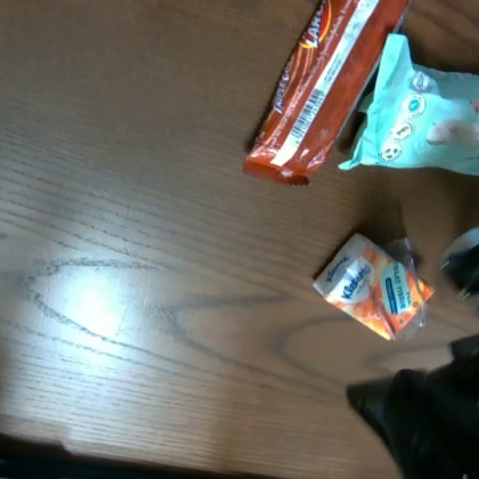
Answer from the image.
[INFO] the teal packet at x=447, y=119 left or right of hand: right
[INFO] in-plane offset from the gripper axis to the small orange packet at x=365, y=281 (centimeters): 13.6 right and 9.2 down
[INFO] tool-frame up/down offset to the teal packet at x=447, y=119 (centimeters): 2.5 up
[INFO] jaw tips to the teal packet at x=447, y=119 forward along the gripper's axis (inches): 7.6
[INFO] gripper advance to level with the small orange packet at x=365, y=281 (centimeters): 19.7
